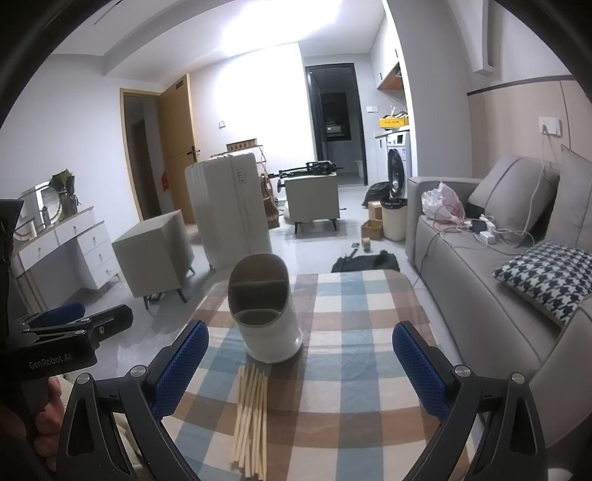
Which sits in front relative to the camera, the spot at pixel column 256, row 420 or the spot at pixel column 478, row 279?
The spot at pixel column 256, row 420.
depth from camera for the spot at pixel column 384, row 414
26.9 cm.
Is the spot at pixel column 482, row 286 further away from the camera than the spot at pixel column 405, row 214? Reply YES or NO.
NO.
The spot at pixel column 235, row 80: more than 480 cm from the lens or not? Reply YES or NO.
NO.
